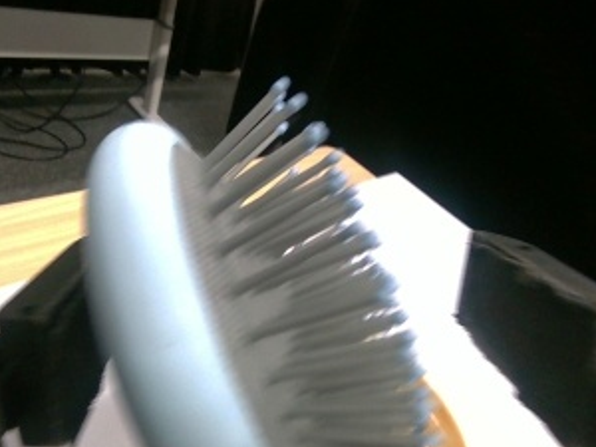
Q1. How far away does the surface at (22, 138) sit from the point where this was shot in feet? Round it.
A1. 4 ft

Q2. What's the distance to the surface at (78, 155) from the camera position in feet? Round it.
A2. 5 ft

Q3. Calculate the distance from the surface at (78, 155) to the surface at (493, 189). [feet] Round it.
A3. 4 ft

